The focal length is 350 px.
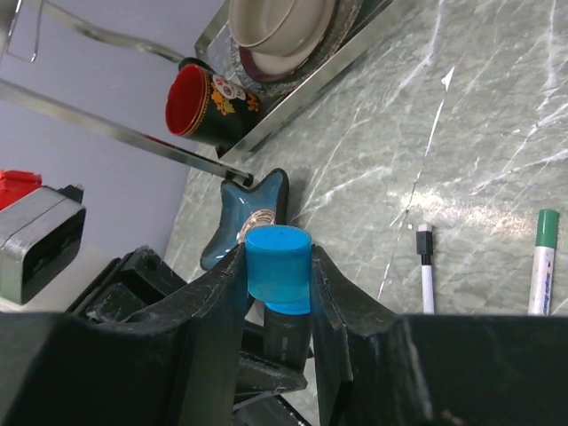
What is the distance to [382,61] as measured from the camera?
433 mm

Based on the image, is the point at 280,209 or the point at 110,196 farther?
the point at 110,196

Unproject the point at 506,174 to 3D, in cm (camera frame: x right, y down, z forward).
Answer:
(19.3, -3.3, 31.0)

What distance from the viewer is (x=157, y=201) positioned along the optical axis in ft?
2.42

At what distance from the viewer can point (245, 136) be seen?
1.786 ft

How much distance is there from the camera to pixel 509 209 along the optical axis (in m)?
0.30

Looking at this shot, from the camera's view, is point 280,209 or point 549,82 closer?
point 549,82

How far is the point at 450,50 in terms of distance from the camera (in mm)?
371

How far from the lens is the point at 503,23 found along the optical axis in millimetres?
337

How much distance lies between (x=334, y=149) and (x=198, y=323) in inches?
16.23

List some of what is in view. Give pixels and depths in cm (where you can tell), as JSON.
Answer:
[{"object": "blue star-shaped dish", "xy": [254, 209], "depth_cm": 53.5}, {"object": "red mug", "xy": [200, 102]}, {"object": "wire rack", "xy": [115, 133]}]

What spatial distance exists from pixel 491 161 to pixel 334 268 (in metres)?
0.28

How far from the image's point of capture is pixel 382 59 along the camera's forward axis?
1.421 ft

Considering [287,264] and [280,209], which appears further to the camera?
[280,209]

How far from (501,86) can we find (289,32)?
0.25 meters

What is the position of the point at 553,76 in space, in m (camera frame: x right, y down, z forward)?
(0.227, -0.117, 0.299)

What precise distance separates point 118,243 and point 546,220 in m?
0.70

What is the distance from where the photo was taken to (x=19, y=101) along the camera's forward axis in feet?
1.19
